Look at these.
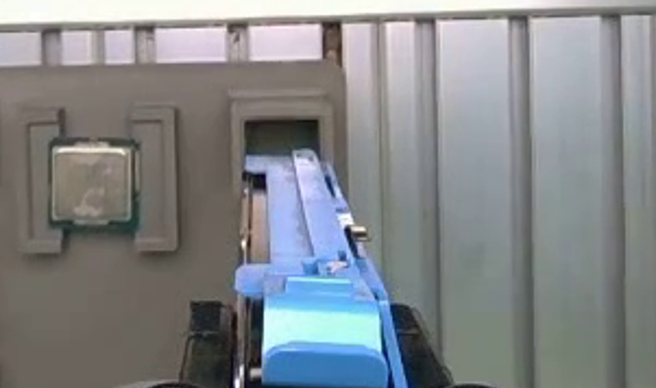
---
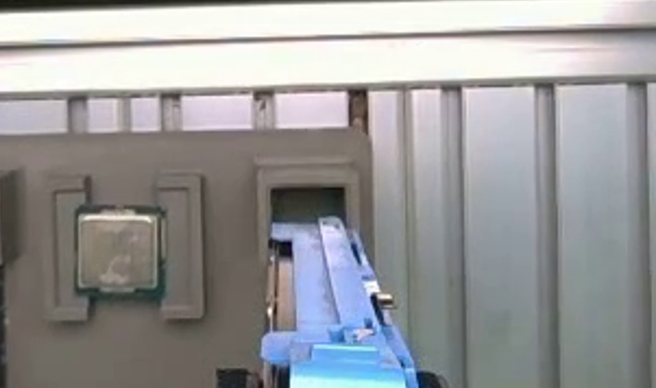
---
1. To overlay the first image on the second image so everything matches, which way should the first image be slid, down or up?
Down
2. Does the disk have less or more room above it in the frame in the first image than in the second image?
Less
